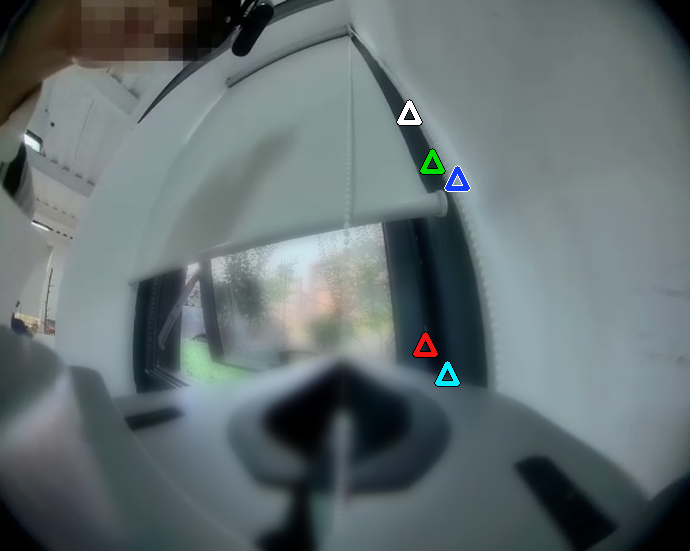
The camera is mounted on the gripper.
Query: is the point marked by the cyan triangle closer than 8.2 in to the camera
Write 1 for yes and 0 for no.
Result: 1
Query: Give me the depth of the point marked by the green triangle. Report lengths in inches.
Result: From the lens, the point marked by the green triangle is about 7.6 in away.
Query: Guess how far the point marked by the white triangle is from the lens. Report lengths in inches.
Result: From the look of it, the point marked by the white triangle is 8.8 in from the camera.
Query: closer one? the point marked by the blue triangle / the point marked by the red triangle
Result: Out of the point marked by the blue triangle and the point marked by the red triangle, closest to the camera is the point marked by the blue triangle.
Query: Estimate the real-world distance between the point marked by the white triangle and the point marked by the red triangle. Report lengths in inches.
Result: Measured point to point, the point marked by the white triangle and the point marked by the red triangle are 13.7 in apart.
